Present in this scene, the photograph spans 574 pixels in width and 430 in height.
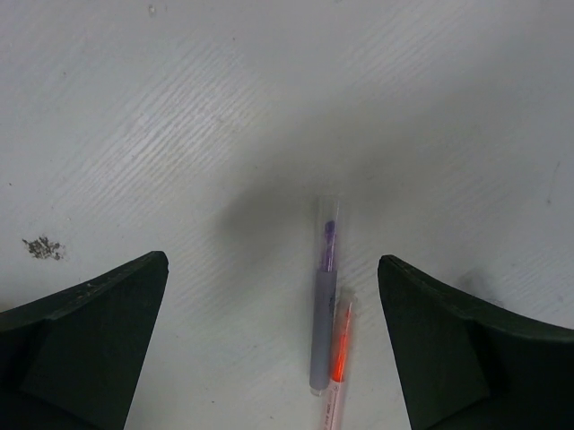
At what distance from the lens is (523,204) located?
173 millimetres

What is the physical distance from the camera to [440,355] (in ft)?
0.296

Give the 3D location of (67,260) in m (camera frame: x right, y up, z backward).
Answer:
(-0.121, -0.022, -0.194)

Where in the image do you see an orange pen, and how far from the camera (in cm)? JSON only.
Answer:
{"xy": [340, 359], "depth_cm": 20.2}

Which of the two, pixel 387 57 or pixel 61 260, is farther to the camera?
pixel 61 260

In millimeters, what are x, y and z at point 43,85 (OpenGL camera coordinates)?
(-116, 65, -167)

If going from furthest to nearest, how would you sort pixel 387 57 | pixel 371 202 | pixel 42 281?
pixel 42 281 > pixel 371 202 > pixel 387 57

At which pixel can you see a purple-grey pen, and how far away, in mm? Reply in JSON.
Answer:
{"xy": [323, 304], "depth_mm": 192}

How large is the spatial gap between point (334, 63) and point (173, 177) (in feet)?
0.313

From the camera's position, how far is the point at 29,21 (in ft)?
0.520

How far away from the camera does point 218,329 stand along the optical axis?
0.203 metres

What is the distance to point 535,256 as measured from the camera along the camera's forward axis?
0.181 m

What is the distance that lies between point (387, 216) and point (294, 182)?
0.166ft

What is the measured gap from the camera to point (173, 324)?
204 mm

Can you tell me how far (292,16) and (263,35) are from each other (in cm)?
1.5

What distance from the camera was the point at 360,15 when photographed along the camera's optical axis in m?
0.152

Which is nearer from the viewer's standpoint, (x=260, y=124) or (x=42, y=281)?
(x=260, y=124)

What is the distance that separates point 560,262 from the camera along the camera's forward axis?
181 mm

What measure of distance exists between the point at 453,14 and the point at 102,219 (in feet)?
0.641
